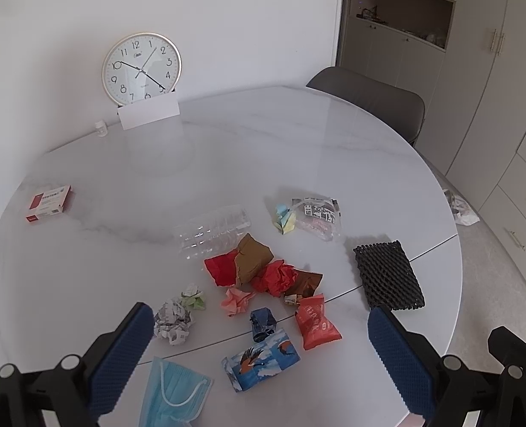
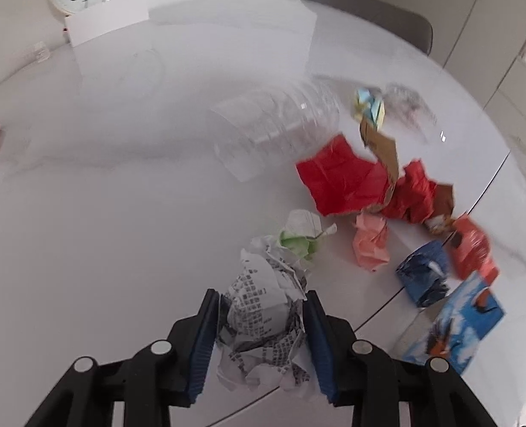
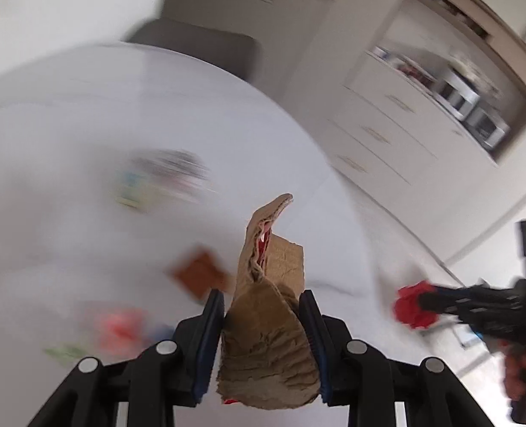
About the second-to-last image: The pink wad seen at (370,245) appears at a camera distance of 7.0 inches.
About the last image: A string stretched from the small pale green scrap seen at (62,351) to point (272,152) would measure 18.2 inches.
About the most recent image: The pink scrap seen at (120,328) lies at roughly 8.5 inches from the camera.
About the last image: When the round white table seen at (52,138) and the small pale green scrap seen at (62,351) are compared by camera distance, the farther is the round white table.
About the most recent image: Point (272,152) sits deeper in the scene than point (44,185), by 9.1 inches.
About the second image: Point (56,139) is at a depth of 9.3 inches.
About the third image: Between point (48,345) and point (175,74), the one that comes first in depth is point (48,345).
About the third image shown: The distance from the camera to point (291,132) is 23.1 inches.
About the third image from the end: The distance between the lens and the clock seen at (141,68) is 26.3 inches.
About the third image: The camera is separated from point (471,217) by 60.6 inches.
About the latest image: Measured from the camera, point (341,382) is 2.4 inches away.
